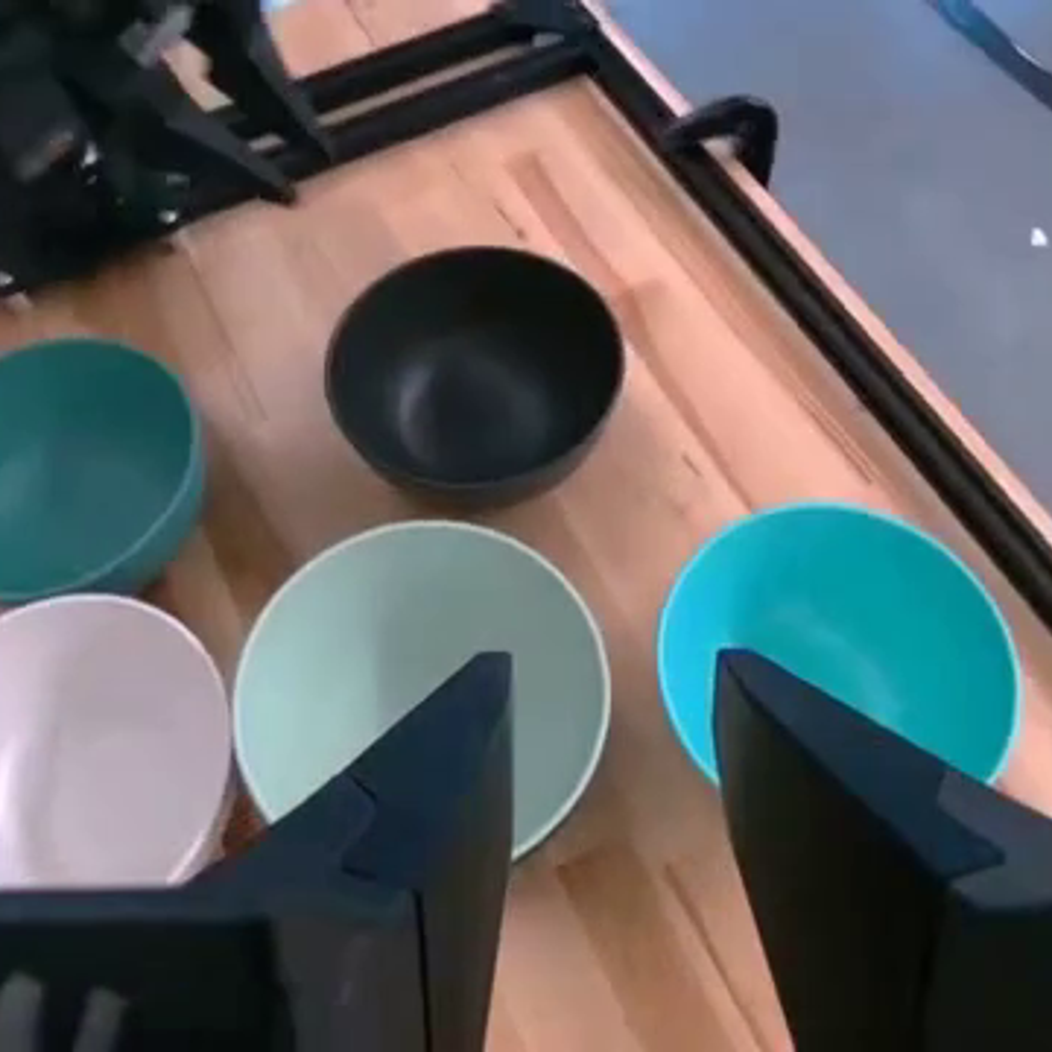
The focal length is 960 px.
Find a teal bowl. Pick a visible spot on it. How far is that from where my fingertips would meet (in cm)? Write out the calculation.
Where the fingertips would meet: pixel (625, 692), depth ≈ 10.9 cm
Teal bowl: pixel (825, 588), depth ≈ 45.5 cm
Ahead = object depth − fingertip depth = 45.5 − 10.9 = 34.6 cm
Right of the fingertips ≈ 12.9 cm
Down from the fingertips ≈ 1.0 cm
Straight-line distance = √(ahead² + right² + down²) = √(34.6² + 12.9² + 1.0²) = 36.9 cm
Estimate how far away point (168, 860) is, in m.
0.430
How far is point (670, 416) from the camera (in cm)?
55.2
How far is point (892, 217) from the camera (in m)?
1.799
